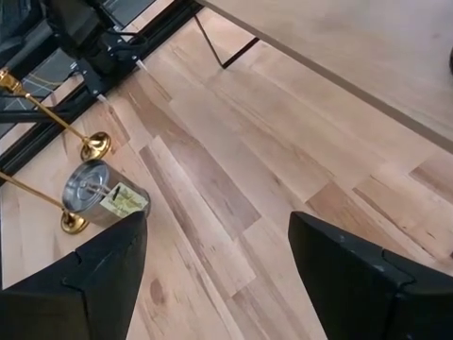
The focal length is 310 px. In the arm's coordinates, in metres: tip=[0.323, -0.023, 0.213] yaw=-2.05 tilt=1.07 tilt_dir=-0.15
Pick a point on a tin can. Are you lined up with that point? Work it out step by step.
Tin can: at (104, 196)
Where the gripper would land, going straight down: (337, 320)
Error right in the image ≈ -0.210 m
Error up in the image ≈ 0.137 m
Image right, in the arm's axes = (cos(yaw), sin(yaw)) = (cos(-2.05), sin(-2.05)) = (-0.461, -0.887)
Image up, in the arm's axes = (-sin(yaw), cos(yaw)) = (0.887, -0.461)
Move = error right × image right + error up × image up = -0.210 × (-0.461, -0.887) + 0.137 × (0.887, -0.461) = (0.218, 0.123) m
New position = tip + move = (0.323, -0.023) + (0.218, 0.123) = (0.541, 0.100) m
Distance to move = √(0.218² + 0.123²) = 0.250 m
Lined up (within 0.02 m)? 0.250 ≥ 0.02, so no
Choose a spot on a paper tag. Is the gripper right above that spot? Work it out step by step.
Paper tag: at (128, 202)
Where the gripper would land, going straight down: (337, 320)
Error right in the image ≈ -0.197 m
Error up in the image ≈ 0.140 m
Image right, in the arm's axes = (cos(yaw), sin(yaw)) = (cos(-2.05), sin(-2.05)) = (-0.461, -0.887)
Image up, in the arm's axes = (-sin(yaw), cos(yaw)) = (0.887, -0.461)
Move = error right × image right + error up × image up = -0.197 × (-0.461, -0.887) + 0.140 × (0.887, -0.461) = (0.215, 0.110) m
New position = tip + move = (0.323, -0.023) + (0.215, 0.110) = (0.538, 0.087) m
Distance to move = √(0.215² + 0.110²) = 0.242 m
Lined up (within 0.02 m)? 0.242 ≥ 0.02, so no
